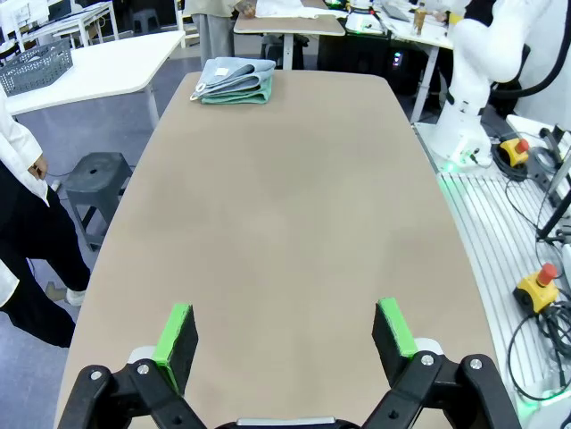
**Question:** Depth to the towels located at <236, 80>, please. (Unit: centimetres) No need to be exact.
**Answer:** 74 centimetres.

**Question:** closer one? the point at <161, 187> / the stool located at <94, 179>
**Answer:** The point at <161, 187>.

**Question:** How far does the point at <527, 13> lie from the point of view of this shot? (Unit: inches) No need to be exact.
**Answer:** 18 inches.

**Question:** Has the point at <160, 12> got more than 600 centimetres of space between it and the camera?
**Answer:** No.

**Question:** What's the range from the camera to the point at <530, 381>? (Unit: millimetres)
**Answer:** 445 millimetres.

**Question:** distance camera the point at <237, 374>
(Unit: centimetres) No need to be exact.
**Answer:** 36 centimetres.

